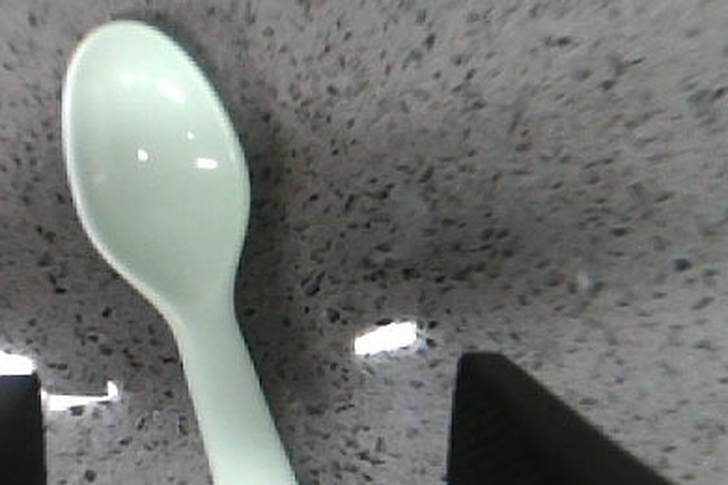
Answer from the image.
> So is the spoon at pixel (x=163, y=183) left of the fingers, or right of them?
left
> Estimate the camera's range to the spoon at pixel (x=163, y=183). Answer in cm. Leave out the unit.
17.6
